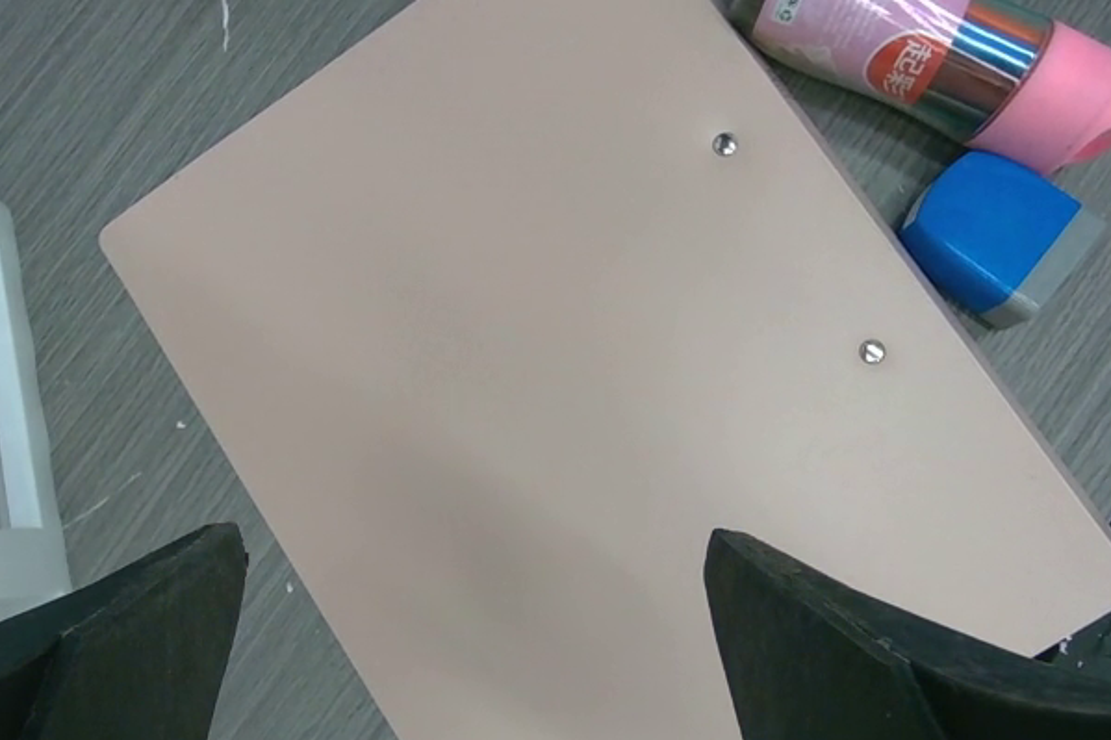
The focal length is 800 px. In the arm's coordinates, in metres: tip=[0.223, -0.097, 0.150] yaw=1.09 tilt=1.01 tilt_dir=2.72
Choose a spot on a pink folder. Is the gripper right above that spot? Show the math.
Pink folder: pixel (516, 314)
Spot straight below the gripper: (510, 550)
Gap right in the picture ~ 0.003 m
Gap up in the picture ~ 0.084 m
Picture right, in the arm's axes = (cos(yaw), sin(yaw)) = (cos(1.09), sin(1.09)) = (0.462, 0.887)
Picture up, in the arm's axes = (-sin(yaw), cos(yaw)) = (-0.887, 0.462)
Move = gap right * picture right + gap up * picture up = 0.003 * (0.462, 0.887) + 0.084 * (-0.887, 0.462) = (-0.073, 0.041) m
Goal = tip + move = (0.223, -0.097) + (-0.073, 0.041) = (0.150, -0.056) m
Distance to move = sqrt((-0.073)**2 + 0.041**2) = 0.084 m
Lined up (within 0.02 m)? 0.084 >= 0.02, so no
